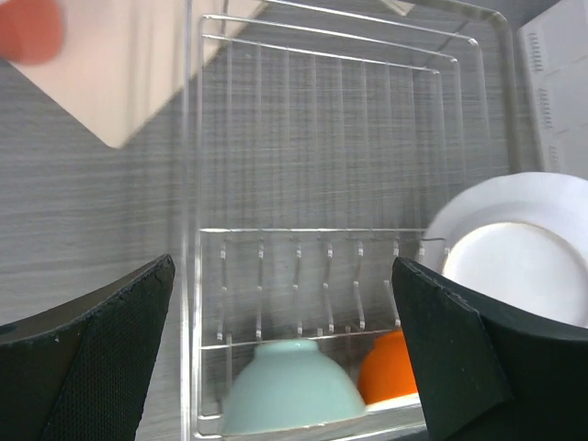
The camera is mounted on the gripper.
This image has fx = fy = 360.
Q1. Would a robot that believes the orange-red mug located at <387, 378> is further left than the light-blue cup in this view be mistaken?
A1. yes

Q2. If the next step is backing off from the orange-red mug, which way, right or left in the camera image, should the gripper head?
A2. left

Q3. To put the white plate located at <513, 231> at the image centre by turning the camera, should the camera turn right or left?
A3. right

